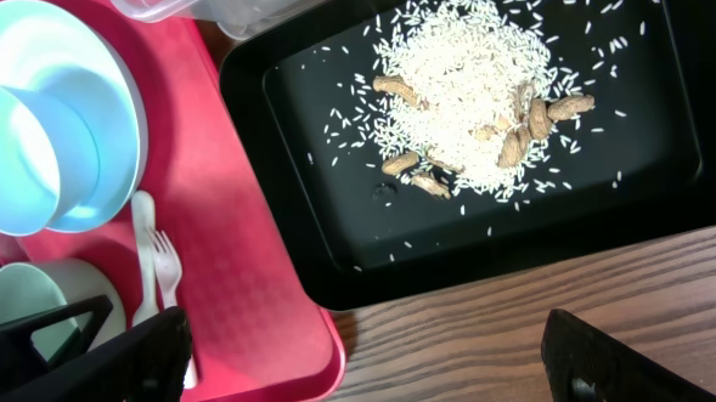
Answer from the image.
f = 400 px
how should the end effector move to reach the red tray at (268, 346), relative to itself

Left: 3.3 inches / down: 7.7 inches / forward: 6.8 inches

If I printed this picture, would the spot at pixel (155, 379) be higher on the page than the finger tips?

No

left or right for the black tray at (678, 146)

Right

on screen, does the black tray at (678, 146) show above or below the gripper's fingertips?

Above

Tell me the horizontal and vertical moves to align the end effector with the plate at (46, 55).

Left: 10.2 inches / up: 1.3 inches

